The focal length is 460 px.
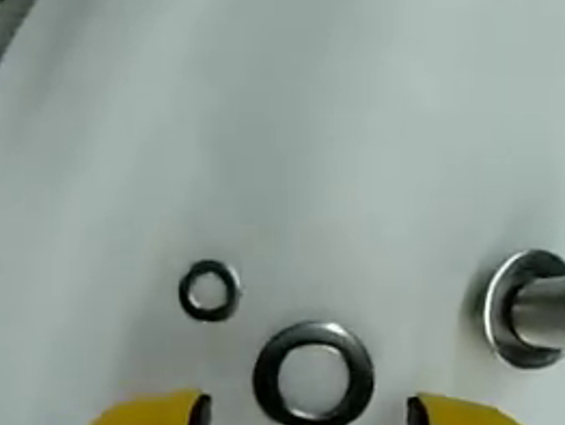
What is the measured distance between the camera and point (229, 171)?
14.5 cm

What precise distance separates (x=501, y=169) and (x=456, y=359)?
0.212 feet

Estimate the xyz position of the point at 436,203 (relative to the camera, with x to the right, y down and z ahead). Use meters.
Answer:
(0.049, -0.003, 0.141)

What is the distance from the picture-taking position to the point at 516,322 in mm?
116

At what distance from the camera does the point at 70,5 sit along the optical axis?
16.2 centimetres

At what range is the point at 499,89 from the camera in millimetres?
148

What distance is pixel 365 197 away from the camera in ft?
0.468

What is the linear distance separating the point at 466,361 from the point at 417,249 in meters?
0.040

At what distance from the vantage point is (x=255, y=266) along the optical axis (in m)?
0.139

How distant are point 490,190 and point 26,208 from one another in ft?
0.526

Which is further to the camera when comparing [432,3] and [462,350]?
[432,3]

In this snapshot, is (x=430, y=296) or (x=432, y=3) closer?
(x=430, y=296)

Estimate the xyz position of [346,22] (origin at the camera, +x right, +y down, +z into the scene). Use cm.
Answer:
(2.3, -6.9, 15.5)

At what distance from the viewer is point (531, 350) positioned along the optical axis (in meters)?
0.118

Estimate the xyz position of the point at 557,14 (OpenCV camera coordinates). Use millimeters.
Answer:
(115, -83, 155)

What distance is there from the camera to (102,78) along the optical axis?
0.154 m

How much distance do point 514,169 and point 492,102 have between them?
2.5 centimetres

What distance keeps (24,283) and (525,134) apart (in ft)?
0.601

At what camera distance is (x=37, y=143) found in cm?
15.0
